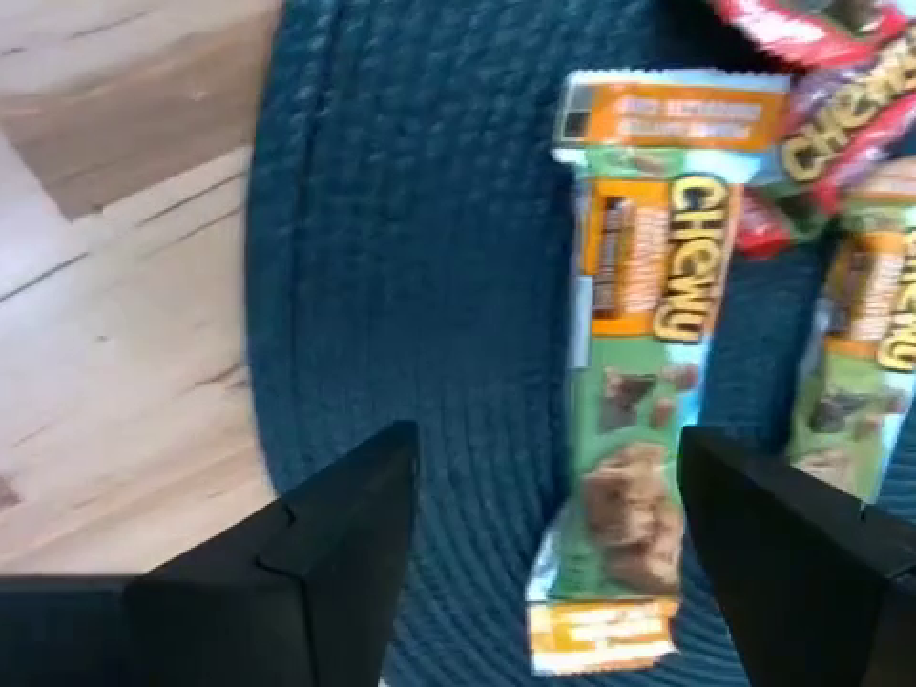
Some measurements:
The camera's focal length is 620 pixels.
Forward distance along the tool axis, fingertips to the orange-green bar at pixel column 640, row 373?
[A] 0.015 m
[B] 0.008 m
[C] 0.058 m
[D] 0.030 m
D
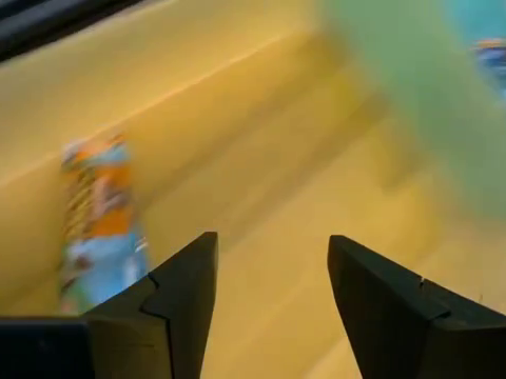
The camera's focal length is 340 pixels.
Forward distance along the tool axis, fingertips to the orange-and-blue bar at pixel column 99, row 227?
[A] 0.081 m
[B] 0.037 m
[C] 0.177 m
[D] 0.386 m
B
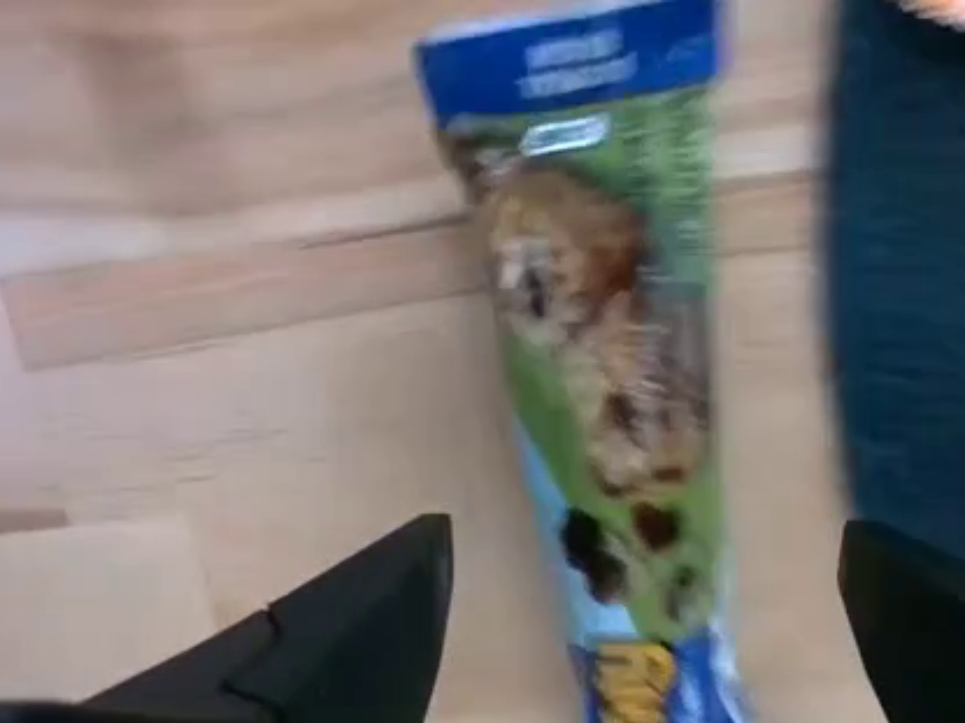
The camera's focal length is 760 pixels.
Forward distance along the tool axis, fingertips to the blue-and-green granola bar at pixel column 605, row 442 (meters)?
0.011 m
